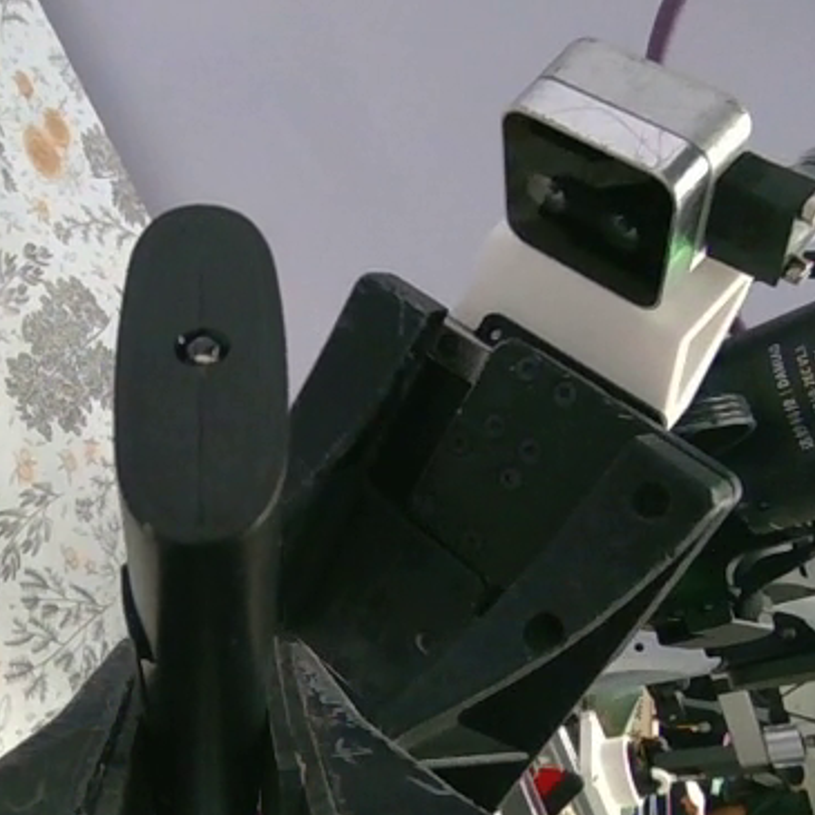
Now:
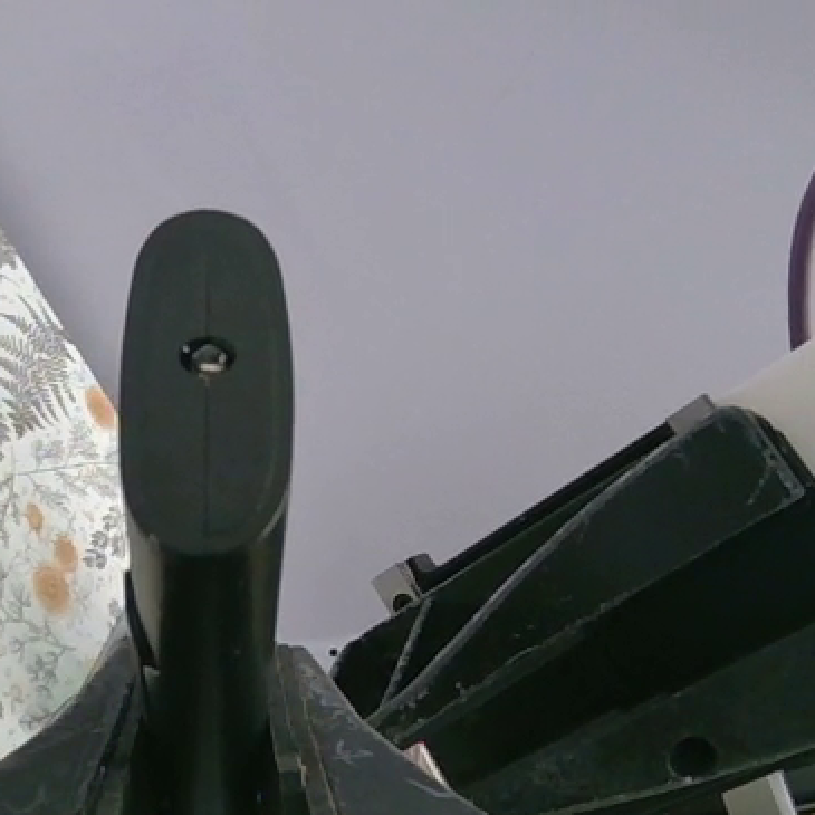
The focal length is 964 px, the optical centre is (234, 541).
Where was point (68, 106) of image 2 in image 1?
[210, 67]
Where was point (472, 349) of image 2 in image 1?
hidden
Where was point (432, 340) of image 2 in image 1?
hidden
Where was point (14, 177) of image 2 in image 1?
[150, 137]
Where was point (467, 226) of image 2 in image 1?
hidden
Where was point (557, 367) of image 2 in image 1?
hidden
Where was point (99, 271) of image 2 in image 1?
hidden
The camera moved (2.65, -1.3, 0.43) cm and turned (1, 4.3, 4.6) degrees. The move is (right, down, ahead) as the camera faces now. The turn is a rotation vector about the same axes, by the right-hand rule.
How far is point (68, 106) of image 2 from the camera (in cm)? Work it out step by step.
In image 1: (210, 67)
Lens distortion: small
Corrected for the turn = (210, 67) rotated by (-1, -4.3, -4.6) degrees = (101, 91)
Parallax in x = 101 - 68 = 33 px
Pixels from centre = 101 - 234 = -133 px
Depth = (focal length * move right - pixels from centre * move ahead) / parallax = (964 * 2.65 - (-133) * 0.43) / 33 = (2554.6 - (-57.19)) / 33 = 2611.79 / 33 = 79.1 cm
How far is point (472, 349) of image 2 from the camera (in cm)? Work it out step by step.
In image 1: hidden, so can't triangulate
Depth by eye ≈ 80.6 cm
